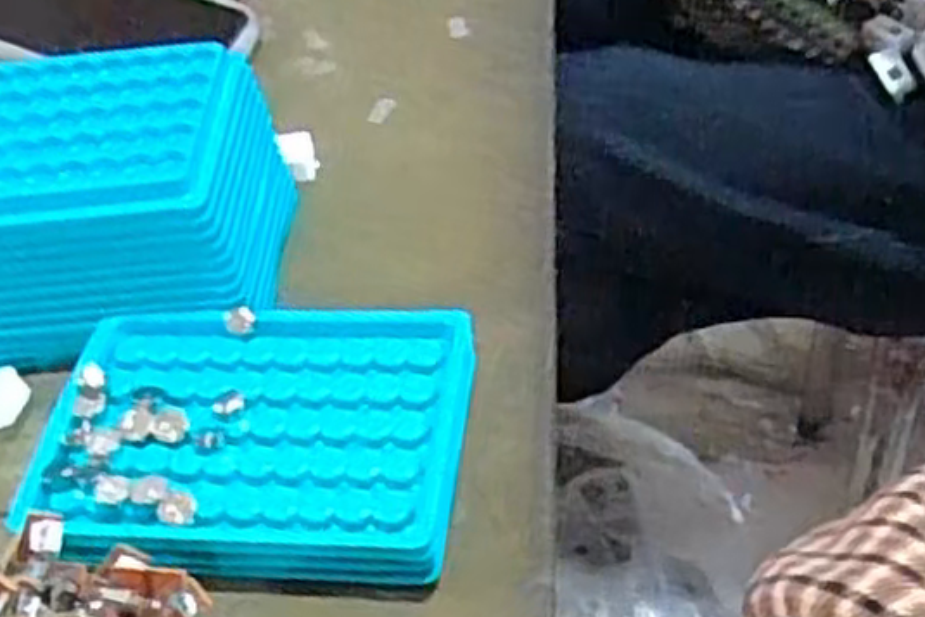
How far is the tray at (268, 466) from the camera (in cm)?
39.1
